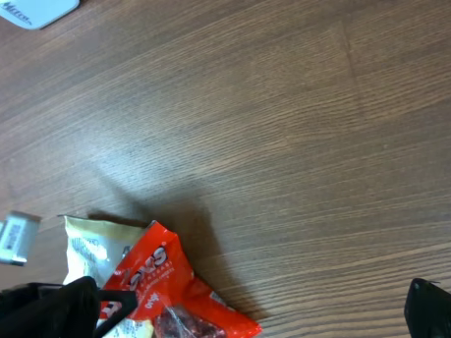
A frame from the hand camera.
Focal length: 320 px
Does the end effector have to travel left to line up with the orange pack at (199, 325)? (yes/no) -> Yes
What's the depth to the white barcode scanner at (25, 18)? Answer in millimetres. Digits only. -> 365
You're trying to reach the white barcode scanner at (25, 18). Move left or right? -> left
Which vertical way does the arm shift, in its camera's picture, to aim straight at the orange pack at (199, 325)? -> down
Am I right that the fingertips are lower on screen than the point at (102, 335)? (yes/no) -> No
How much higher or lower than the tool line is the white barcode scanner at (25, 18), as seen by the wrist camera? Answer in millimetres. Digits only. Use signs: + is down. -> -86
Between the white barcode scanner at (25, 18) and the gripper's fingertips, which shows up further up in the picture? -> The white barcode scanner at (25, 18)
